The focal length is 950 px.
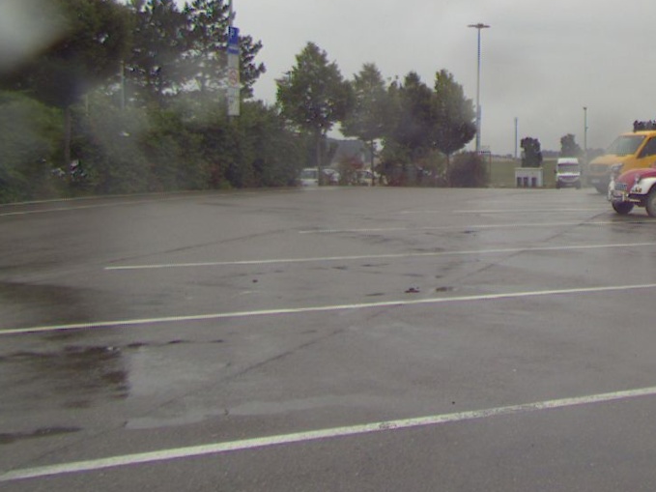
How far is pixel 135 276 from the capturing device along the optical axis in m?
10.7

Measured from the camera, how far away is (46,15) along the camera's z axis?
23076 millimetres

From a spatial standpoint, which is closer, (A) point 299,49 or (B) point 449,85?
(A) point 299,49

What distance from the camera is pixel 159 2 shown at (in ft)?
202

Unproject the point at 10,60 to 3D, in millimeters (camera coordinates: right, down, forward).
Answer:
(-7490, -4308, 23798)

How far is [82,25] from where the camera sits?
23.4m

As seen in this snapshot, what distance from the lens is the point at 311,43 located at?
3759 cm

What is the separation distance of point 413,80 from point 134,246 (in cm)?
3673

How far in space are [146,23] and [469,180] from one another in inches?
834

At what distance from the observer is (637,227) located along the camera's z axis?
20.0 meters

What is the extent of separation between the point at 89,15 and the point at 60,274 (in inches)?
568

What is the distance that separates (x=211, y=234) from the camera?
573 inches

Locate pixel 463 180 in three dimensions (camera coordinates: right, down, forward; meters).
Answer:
(8.48, -3.96, 59.08)

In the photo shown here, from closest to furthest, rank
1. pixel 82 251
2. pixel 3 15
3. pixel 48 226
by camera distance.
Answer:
1. pixel 82 251
2. pixel 48 226
3. pixel 3 15

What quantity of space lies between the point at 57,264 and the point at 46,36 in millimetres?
13435

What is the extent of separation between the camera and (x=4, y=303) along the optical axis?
2284cm

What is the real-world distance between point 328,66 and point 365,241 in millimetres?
25085

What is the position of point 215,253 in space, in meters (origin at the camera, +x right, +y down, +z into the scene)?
(-1.36, 0.07, 12.31)

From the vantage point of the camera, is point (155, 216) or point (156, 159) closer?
point (155, 216)

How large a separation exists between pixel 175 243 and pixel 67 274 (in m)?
2.89

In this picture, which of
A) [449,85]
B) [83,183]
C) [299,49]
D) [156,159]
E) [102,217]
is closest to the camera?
[102,217]

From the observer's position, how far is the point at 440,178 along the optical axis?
52.2 meters
